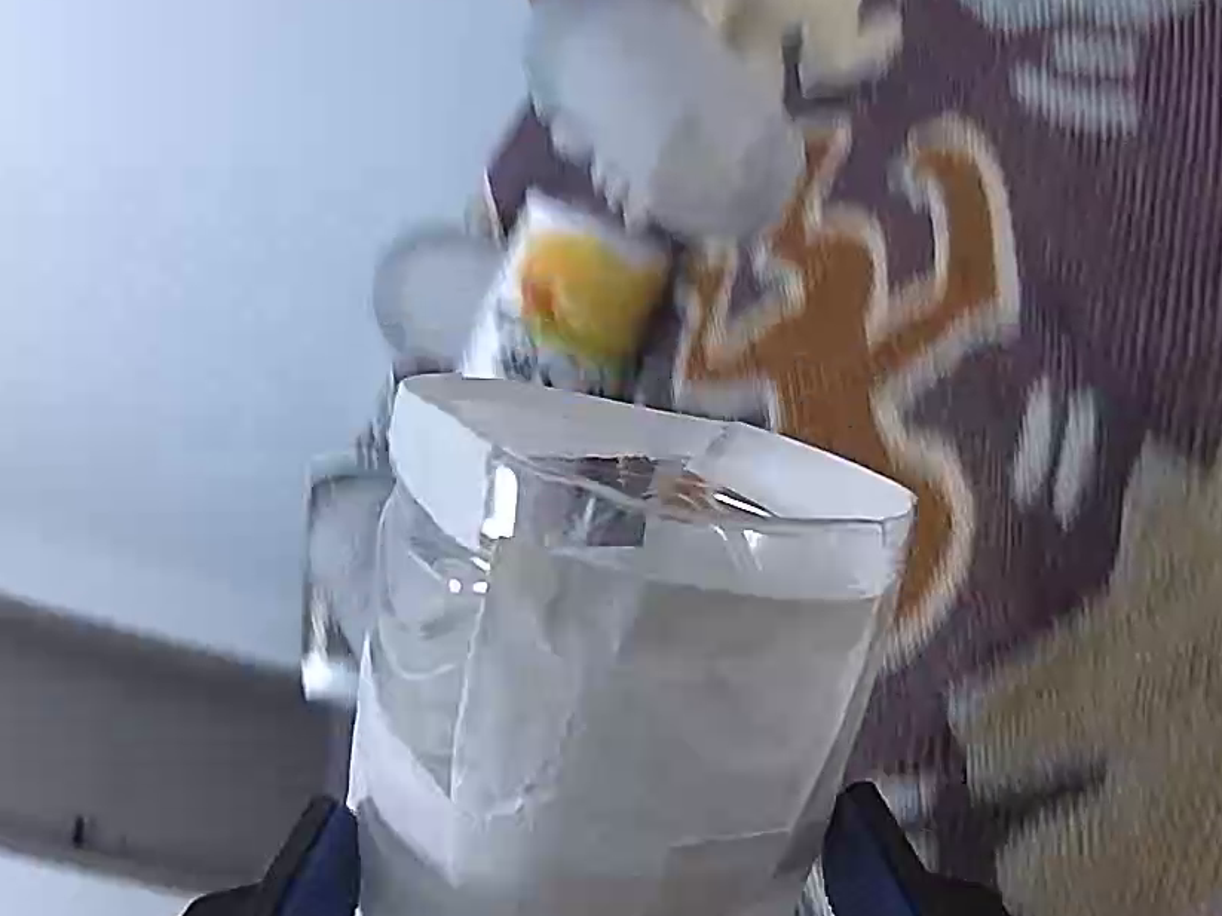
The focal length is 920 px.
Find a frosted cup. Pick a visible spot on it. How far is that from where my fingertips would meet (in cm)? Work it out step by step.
Where the fingertips would meet: pixel (593, 817), depth: about 12.9 cm
Frosted cup: pixel (624, 650), depth: about 9.2 cm
Forward = object depth - fingertip depth = 9.2 - 12.9 = -3.7 cm
Right of the fingertips: about 0.3 cm
Down from the fingertips: about -2.8 cm
Total distance = sqrt(forward^2 + right^2 + down^2) = sqrt((-3.7)^2 + 0.3^2 + (-2.8)^2) = 4.6 cm
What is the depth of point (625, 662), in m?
0.09
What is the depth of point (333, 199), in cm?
183.5
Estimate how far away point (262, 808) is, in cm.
274.9
